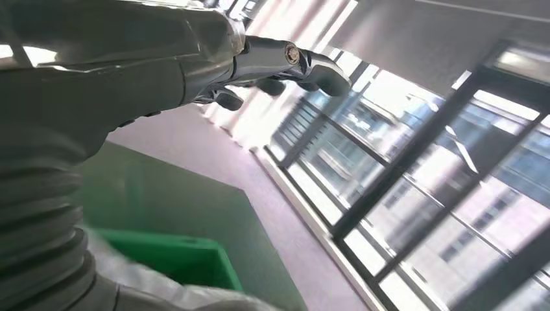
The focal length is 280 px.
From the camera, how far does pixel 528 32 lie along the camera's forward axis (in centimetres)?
189.8

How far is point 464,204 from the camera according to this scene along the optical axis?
205.0 cm

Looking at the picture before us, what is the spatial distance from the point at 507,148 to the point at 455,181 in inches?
16.06

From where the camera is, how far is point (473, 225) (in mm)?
1989

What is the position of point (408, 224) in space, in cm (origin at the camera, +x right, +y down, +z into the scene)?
(105.8, 56.7, 221.6)

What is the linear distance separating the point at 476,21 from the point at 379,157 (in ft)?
4.066

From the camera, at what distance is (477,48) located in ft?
6.645

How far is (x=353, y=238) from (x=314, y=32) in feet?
6.186

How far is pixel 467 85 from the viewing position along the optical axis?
2205 millimetres

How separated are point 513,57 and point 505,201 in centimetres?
105.4

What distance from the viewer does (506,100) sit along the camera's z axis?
2.048m

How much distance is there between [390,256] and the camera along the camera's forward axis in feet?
7.222

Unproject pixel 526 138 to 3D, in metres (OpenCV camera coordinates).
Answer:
(1.778, -0.107, 1.957)

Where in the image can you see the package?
[168, 292]

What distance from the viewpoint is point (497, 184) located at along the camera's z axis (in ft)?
6.493

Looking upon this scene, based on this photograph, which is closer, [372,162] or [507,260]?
[507,260]
